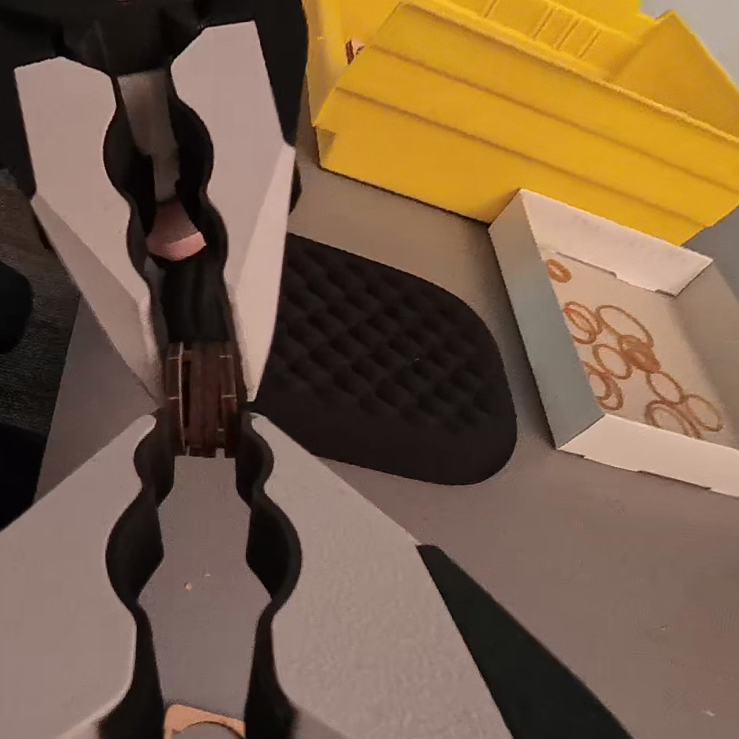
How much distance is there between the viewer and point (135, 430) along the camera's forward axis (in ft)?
0.377

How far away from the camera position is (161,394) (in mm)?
144

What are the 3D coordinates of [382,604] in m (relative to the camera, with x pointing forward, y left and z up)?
(0.083, -0.001, -0.031)

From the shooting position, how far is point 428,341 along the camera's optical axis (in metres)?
0.346

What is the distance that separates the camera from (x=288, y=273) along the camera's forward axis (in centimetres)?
32.3

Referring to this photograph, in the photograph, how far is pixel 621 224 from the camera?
51.1 centimetres

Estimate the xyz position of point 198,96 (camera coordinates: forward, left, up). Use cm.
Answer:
(17.2, 4.7, 6.9)

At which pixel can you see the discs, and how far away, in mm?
(201, 402), 138 mm

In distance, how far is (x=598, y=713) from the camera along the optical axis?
0.074 meters

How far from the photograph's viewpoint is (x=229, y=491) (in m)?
0.248

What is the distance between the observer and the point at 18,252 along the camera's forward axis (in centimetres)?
119.8
